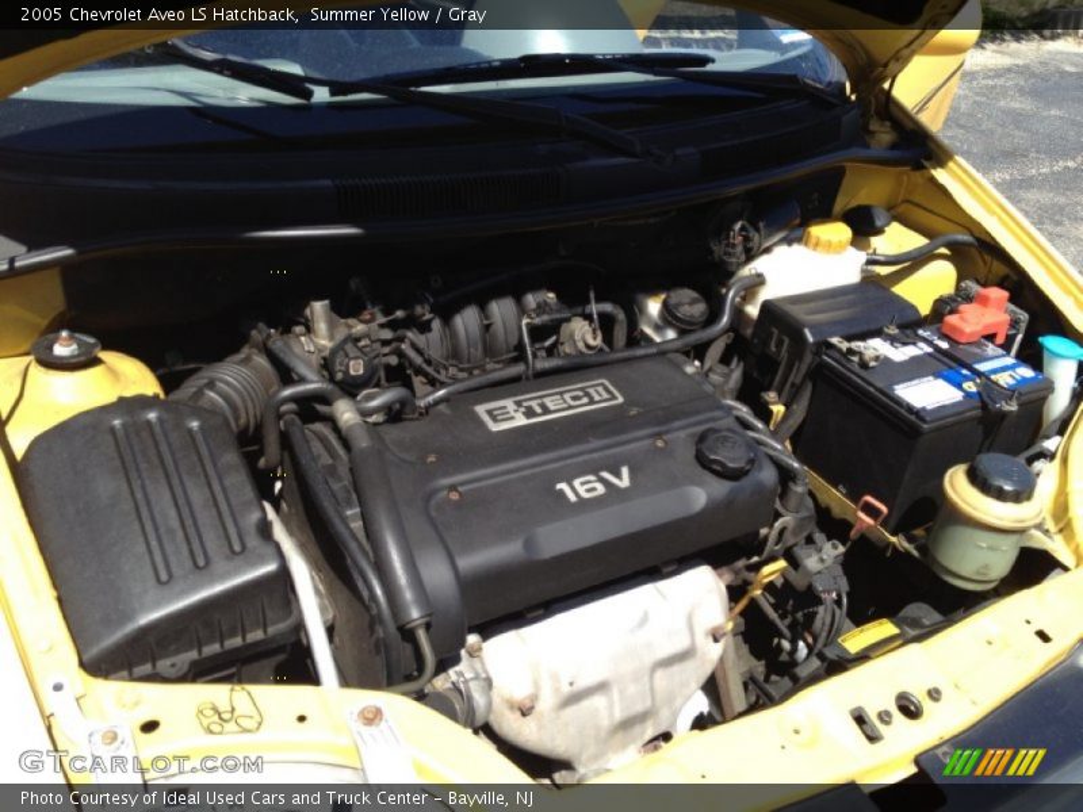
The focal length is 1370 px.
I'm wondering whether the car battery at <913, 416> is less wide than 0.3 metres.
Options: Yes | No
Yes
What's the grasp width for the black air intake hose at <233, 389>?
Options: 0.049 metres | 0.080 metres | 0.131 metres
0.080 metres
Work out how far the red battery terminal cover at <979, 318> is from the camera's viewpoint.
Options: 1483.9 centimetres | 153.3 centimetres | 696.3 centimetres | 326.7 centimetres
153.3 centimetres
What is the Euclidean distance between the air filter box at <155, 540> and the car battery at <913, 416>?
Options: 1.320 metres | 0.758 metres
0.758 metres
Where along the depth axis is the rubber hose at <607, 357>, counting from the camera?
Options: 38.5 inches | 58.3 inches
58.3 inches
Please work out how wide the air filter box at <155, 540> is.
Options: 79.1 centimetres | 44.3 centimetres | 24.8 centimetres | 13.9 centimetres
24.8 centimetres
